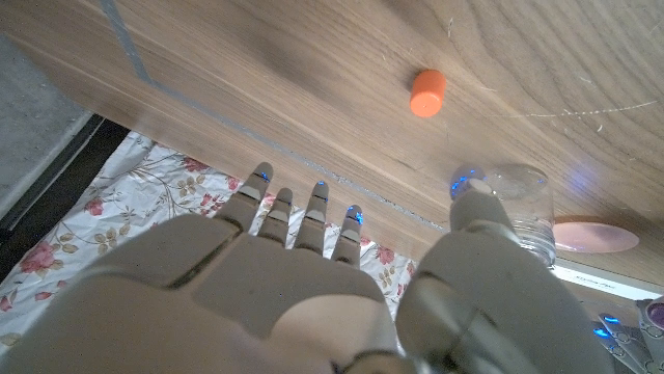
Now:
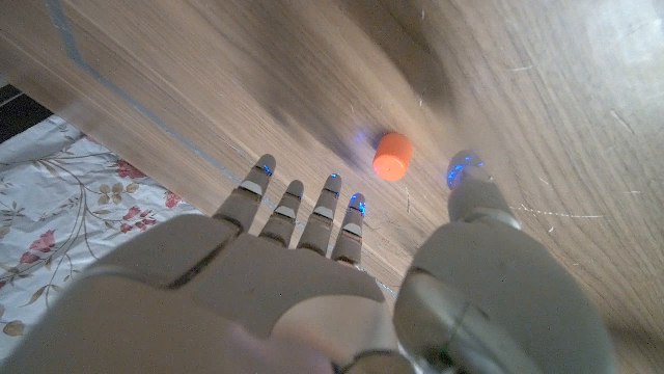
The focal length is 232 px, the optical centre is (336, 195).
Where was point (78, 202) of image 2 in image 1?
[166, 198]
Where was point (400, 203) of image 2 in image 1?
[440, 137]
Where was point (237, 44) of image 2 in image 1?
[274, 26]
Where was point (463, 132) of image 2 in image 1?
[494, 52]
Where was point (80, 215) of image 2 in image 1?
[171, 208]
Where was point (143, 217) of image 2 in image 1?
[215, 201]
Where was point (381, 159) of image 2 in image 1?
[416, 99]
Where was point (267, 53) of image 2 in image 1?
[301, 27]
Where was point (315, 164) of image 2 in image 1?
[355, 119]
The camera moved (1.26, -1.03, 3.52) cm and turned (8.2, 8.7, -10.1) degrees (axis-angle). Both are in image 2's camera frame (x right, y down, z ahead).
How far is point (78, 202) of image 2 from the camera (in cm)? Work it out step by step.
Same point in image 1: (166, 198)
Lens distortion: small
Without the rotation = (166, 198) rotated by (-8.2, -8.7, 10.1) degrees = (103, 196)
Shift in x = 103 - 78 = 25 px
Pixels from centre = 103 - 336 = -233 px
Depth = (focal length × move right - pixels from centre × move ahead) / shift = (232 × 1.26 - (-233) × 3.52) / 25 = (292.32 - (-820.16)) / 25 = 1112.48 / 25 = 44.5 cm
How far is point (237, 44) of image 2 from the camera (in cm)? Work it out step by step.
Same point in image 1: (274, 26)
Lens distortion: small, but non-square pixels can throw off triangulation
Estimated depth ≈ 17.7 cm
